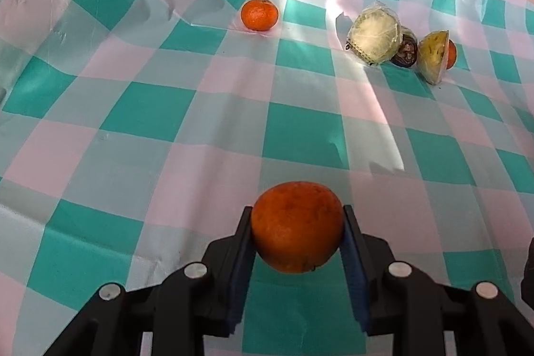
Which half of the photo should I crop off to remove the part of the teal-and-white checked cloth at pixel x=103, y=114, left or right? left
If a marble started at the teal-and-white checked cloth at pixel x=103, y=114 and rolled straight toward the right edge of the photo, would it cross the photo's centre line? yes
